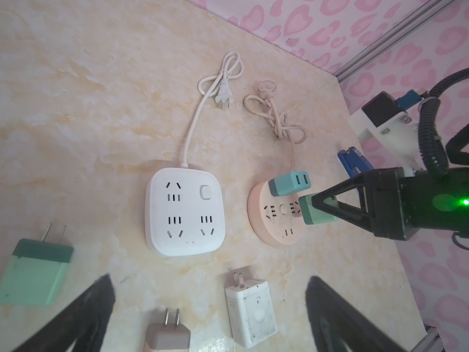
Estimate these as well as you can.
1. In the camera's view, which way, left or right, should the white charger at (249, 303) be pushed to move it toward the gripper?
Left
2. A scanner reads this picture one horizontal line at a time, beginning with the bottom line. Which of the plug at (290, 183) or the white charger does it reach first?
The white charger
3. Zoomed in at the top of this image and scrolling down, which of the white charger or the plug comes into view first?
The plug
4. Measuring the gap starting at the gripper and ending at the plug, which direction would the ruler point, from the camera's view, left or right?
Right
